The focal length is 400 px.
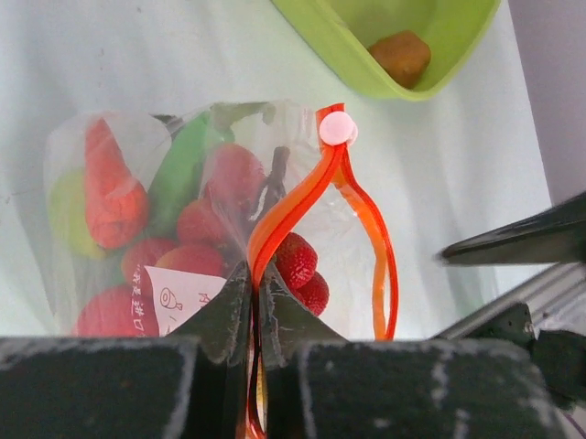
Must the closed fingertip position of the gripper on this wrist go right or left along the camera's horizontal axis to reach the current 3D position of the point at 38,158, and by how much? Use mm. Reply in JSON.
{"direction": "left", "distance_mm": 204}

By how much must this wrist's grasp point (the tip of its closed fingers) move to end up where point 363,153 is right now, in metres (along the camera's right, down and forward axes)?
(0.100, -0.101, 0.345)

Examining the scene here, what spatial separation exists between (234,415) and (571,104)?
2.662ft

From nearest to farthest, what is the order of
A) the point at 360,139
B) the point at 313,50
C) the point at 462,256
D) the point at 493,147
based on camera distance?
1. the point at 462,256
2. the point at 313,50
3. the point at 360,139
4. the point at 493,147

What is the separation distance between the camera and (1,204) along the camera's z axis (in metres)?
0.305

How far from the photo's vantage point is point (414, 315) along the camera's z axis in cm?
52.8

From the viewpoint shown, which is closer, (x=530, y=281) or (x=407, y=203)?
(x=407, y=203)

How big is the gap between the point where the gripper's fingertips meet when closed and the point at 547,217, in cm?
12.2

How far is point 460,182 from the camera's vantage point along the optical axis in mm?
578

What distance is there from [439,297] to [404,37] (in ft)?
1.097

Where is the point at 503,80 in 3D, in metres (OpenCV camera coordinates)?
(0.323, -0.214, 0.632)

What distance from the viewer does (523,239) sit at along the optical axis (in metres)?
0.173

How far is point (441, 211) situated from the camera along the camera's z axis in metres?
0.557

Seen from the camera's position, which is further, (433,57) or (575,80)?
(575,80)

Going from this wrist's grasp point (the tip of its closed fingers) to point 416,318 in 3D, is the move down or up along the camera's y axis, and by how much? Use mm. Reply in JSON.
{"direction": "down", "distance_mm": 111}

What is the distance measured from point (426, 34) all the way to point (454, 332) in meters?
0.411

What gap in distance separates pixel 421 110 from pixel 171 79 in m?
0.335

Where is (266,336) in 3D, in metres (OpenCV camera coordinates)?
(-0.005, 0.024, 0.080)

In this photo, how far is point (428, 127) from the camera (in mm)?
550

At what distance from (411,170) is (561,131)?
36.2 cm

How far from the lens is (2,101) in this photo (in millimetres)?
307

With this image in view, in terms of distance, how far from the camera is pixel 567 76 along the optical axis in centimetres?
67.9

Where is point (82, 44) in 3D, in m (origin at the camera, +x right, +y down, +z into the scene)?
(-0.190, -0.159, 0.340)

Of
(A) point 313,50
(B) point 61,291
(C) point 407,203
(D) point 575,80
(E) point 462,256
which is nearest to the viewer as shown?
(E) point 462,256

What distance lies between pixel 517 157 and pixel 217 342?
2.262 feet

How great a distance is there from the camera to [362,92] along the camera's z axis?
1.567 ft

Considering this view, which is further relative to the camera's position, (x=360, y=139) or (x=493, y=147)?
(x=493, y=147)
